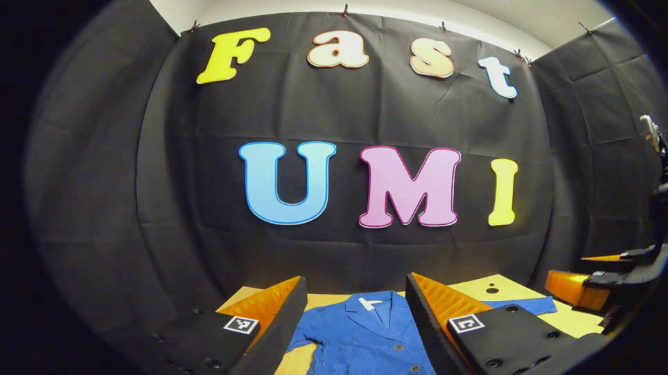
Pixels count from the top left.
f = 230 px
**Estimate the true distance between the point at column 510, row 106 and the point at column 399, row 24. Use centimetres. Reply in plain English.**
The point at column 399, row 24 lies at a distance from the point at column 510, row 106 of about 63.1 cm.

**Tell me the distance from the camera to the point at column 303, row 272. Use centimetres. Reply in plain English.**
Seen from the camera, the point at column 303, row 272 lies at a depth of 73.1 cm.

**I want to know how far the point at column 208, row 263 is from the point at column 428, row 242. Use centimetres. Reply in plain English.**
A string stretched from the point at column 208, row 263 to the point at column 428, row 242 would measure 85.7 cm.

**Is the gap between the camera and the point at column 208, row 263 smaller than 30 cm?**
no

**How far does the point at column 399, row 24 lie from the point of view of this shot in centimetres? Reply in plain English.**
Seen from the camera, the point at column 399, row 24 lies at a depth of 68.5 cm.

